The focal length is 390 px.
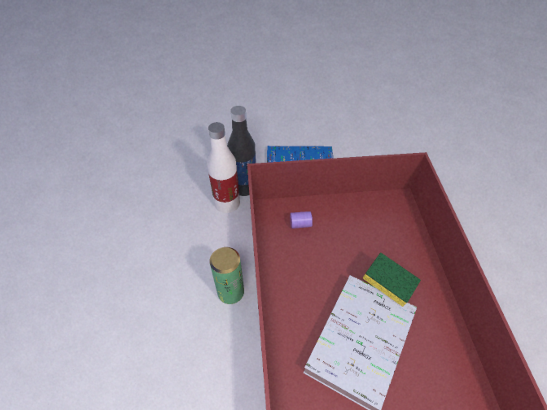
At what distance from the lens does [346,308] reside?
28.56 inches

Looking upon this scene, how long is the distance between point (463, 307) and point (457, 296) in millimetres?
27

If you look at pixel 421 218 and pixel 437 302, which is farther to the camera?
pixel 421 218

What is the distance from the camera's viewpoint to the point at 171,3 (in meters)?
1.53

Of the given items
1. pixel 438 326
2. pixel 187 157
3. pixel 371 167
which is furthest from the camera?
pixel 187 157

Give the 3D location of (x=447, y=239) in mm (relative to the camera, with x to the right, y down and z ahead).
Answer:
(355, 71, 787)

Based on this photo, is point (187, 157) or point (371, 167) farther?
point (187, 157)

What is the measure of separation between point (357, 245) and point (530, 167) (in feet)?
1.78

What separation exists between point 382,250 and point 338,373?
0.29 meters

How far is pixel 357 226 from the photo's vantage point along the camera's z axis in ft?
2.89

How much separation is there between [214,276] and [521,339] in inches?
23.16

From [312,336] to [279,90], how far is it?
2.484 feet

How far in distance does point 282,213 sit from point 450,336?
1.398ft

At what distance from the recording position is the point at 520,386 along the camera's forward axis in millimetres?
593

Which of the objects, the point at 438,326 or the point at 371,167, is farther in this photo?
the point at 371,167

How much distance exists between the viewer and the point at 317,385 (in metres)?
0.68

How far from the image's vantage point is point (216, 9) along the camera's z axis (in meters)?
1.50

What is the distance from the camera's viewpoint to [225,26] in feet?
4.67

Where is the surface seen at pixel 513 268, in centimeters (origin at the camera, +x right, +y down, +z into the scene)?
(51.2, 13.5, 81.9)

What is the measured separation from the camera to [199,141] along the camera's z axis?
1.05 m

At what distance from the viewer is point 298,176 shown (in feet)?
2.88

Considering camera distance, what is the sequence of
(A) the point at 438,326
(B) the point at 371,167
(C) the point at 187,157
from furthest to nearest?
(C) the point at 187,157, (B) the point at 371,167, (A) the point at 438,326

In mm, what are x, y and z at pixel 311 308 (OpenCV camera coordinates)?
(74, 202, 760)
